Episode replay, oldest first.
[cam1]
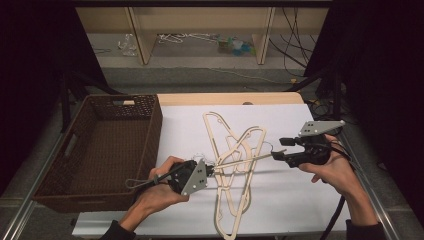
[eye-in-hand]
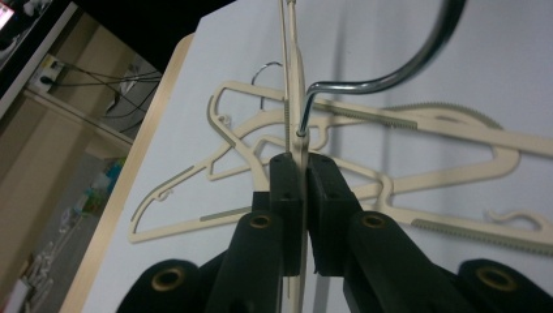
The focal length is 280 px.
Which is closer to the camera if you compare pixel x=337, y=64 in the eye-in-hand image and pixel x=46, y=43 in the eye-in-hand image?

pixel x=337, y=64 in the eye-in-hand image

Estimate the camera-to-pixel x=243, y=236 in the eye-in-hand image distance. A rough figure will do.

Around 7 centimetres.

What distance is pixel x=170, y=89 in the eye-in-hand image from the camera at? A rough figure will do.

About 54 centimetres.

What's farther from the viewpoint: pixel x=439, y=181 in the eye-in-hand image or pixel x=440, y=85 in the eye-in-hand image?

Pixel x=440, y=85 in the eye-in-hand image is further.

